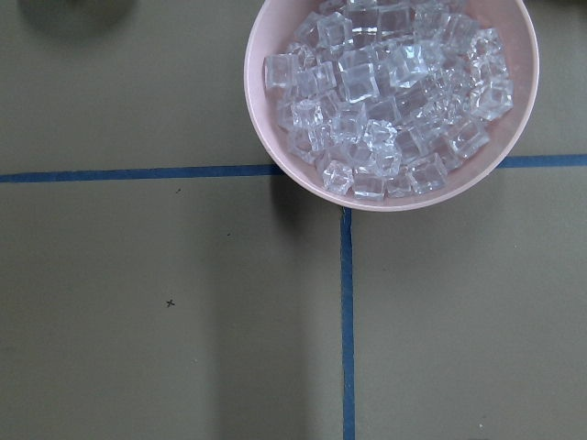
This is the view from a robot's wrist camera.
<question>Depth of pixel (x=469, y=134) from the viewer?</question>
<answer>About 12.7 inches</answer>
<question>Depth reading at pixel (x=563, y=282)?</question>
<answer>About 14.4 inches</answer>
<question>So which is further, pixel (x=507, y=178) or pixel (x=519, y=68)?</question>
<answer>Pixel (x=507, y=178)</answer>
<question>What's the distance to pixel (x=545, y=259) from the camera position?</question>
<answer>About 14.5 inches</answer>
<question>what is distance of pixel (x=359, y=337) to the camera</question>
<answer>About 15.0 inches</answer>
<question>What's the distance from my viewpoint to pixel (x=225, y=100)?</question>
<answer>About 16.2 inches</answer>
